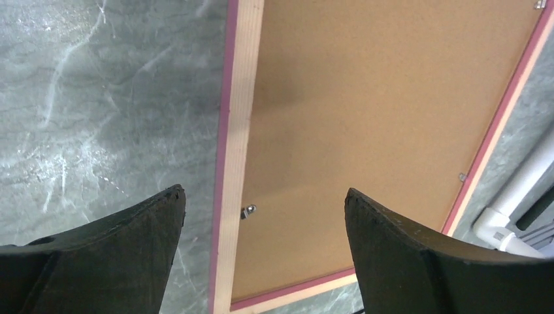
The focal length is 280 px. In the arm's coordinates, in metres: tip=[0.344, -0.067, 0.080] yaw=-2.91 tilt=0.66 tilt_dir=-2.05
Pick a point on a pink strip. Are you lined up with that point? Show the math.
Pink strip: at (458, 199)
Spot straight below the gripper: (234, 158)
Error right in the picture ≈ 0.302 m
Error up in the picture ≈ -0.115 m
Picture right, in the arm's axes = (cos(yaw), sin(yaw)) = (cos(-2.91), sin(-2.91)) = (-0.973, -0.230)
Picture up, in the arm's axes = (-sin(yaw), cos(yaw)) = (0.230, -0.973)
Move = error right × picture right + error up × picture up = 0.302 × (-0.973, -0.230) + (-0.115) × (0.230, -0.973) = (-0.320, 0.042) m
New position = tip + move = (0.344, -0.067) + (-0.320, 0.042) = (0.024, -0.025) m
Distance to move = √((-0.320)² + 0.042²) = 0.323 m
Lined up (within 0.02 m)? 0.323 ≥ 0.02, so no
